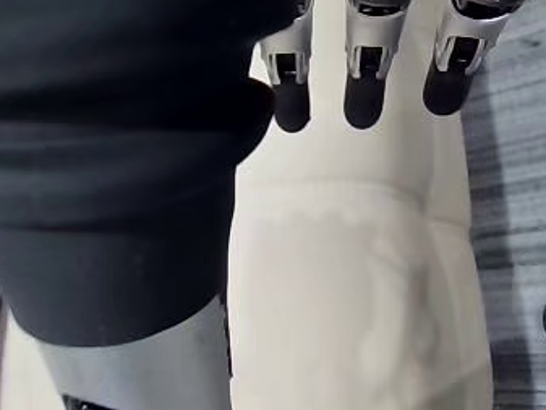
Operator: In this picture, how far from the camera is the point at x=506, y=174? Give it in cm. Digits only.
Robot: 62.2
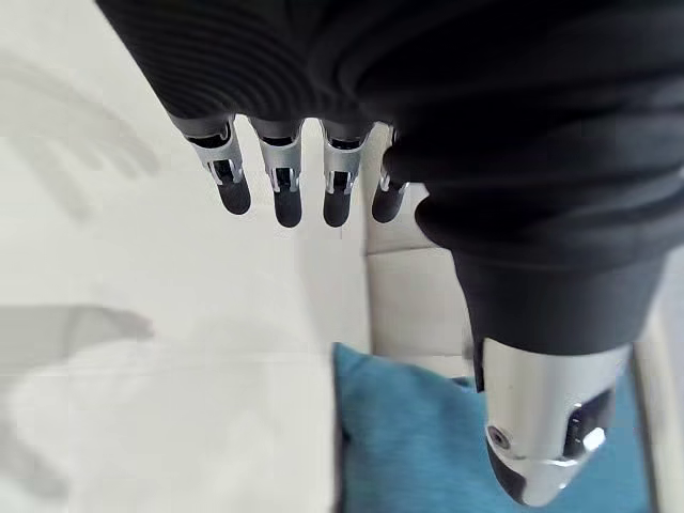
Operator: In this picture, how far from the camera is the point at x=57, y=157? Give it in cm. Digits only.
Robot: 21.1
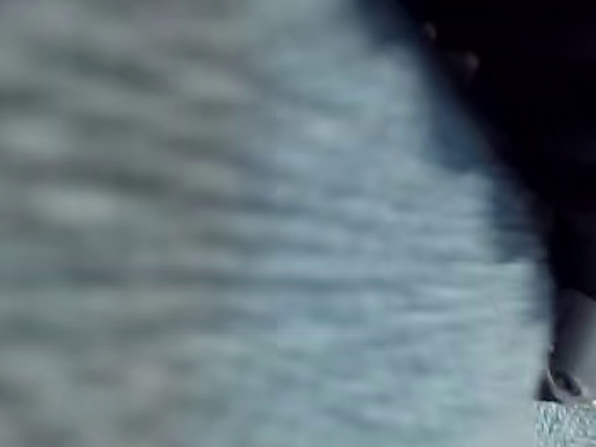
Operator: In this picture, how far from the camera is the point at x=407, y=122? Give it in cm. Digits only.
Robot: 7.3
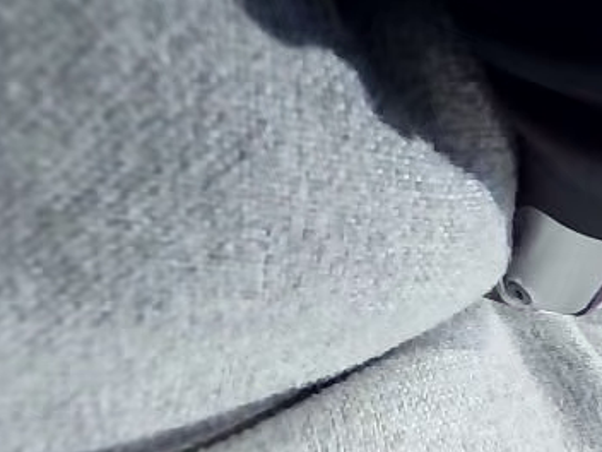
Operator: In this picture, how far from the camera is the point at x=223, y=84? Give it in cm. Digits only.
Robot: 6.3
